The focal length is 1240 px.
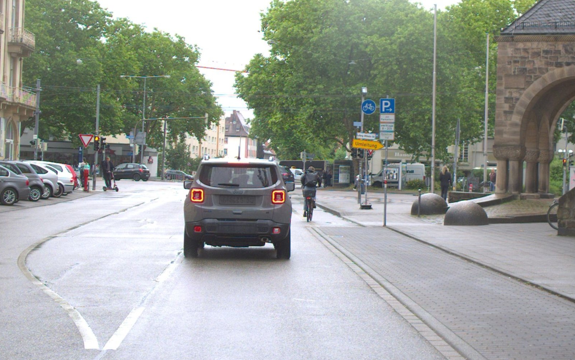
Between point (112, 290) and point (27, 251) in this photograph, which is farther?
point (27, 251)

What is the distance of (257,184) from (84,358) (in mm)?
10082

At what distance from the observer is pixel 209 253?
20.3 meters

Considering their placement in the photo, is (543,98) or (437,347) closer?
(437,347)

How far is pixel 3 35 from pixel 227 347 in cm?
5808

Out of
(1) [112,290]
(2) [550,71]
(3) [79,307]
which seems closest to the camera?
(3) [79,307]

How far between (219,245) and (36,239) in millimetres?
5162

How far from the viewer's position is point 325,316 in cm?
1271

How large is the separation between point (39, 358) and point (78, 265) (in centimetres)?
854

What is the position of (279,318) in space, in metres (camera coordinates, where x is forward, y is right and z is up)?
(12.37, -0.08, -1.38)

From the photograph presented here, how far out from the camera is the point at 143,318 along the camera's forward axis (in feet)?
40.0

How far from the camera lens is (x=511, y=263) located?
19887mm

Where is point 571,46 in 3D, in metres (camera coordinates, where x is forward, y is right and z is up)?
(46.97, 10.76, 5.02)

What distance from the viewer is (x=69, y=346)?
10293 millimetres

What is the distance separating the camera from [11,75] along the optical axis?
70.8 m

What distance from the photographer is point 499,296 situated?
15.0 m

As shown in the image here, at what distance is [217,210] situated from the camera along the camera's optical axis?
19.7m

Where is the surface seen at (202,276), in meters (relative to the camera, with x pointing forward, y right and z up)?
(16.83, -1.15, -1.30)

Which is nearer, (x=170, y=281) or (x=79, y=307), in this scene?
(x=79, y=307)

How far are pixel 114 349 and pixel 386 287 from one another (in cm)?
627

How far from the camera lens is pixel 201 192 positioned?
19846 mm

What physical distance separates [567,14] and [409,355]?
130 ft

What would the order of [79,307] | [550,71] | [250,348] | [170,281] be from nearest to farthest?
1. [250,348]
2. [79,307]
3. [170,281]
4. [550,71]
